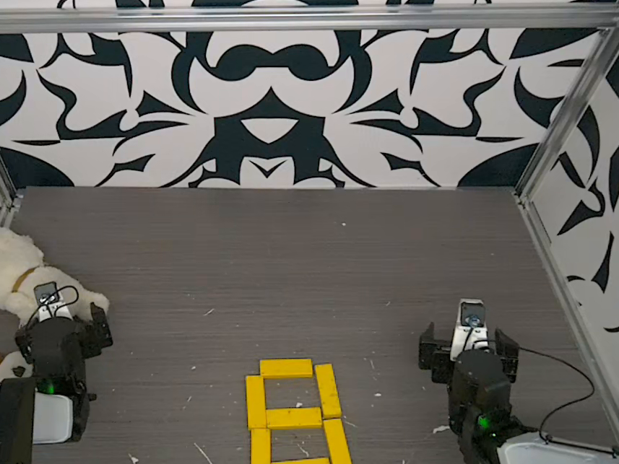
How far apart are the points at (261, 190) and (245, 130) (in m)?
0.15
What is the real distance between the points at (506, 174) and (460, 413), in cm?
73.4
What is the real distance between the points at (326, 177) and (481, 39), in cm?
41.6
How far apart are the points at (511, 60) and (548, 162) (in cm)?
26.8
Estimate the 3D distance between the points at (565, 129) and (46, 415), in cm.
109.3
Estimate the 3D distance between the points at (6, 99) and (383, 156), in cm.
79.7
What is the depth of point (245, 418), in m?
0.90
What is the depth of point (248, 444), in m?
0.87
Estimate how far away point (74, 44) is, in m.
0.99
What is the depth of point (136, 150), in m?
1.19
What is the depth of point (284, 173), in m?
1.24
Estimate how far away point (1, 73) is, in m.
1.04
